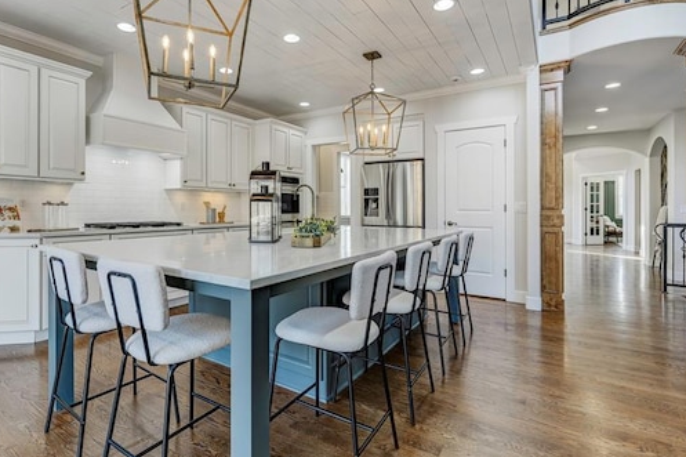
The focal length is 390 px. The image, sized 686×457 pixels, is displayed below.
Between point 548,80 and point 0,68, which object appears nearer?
point 0,68

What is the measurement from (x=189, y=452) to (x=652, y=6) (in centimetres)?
499

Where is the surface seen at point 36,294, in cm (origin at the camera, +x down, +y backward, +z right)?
(53, -302, -246)

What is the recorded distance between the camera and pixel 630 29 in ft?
12.3

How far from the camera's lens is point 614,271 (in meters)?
7.07

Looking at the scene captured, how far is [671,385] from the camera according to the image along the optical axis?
8.76 ft

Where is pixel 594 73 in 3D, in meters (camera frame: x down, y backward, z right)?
(-1.73, -4.55, 2.78)

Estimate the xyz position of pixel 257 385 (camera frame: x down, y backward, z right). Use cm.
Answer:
(53, -134, -29)

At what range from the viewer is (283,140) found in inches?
226

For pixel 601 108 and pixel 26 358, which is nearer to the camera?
pixel 26 358

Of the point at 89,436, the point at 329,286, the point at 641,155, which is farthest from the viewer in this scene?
the point at 641,155

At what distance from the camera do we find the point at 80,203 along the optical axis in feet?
12.3

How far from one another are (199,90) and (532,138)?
404 centimetres

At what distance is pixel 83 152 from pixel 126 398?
242cm

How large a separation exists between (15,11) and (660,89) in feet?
22.7

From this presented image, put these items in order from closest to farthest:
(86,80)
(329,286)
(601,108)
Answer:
(329,286), (86,80), (601,108)

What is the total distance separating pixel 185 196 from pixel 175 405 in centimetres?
343

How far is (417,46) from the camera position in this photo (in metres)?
3.71

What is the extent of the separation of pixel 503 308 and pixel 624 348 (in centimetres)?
129

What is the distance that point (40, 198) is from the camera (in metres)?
3.43

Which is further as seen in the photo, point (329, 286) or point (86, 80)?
point (86, 80)

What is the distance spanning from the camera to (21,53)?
2996mm

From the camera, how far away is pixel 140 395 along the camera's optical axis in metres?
2.30
